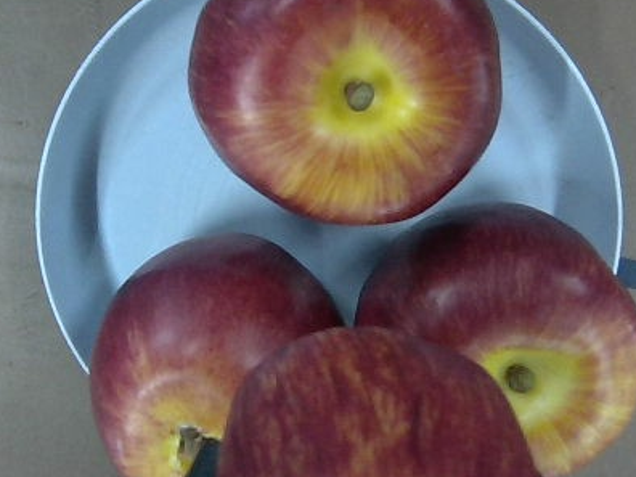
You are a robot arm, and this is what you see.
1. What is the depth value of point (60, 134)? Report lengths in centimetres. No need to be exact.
About 22 cm
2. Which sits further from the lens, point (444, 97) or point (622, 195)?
Point (622, 195)
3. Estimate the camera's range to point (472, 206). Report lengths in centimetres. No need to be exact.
About 21 cm
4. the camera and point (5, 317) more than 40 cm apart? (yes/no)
No
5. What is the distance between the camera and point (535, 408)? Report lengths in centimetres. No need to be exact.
About 19 cm
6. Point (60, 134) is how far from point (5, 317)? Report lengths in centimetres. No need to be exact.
About 8 cm
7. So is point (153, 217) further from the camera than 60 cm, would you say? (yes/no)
No
